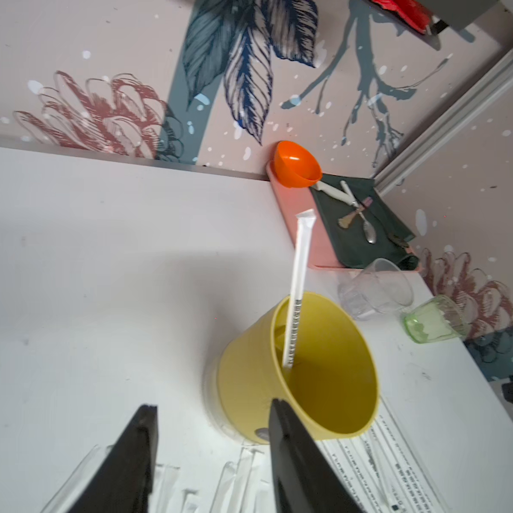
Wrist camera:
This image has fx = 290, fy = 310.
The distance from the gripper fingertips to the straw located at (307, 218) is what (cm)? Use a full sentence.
From the fingertips, the distance to the straw located at (307, 218) comes to 16.9 cm.
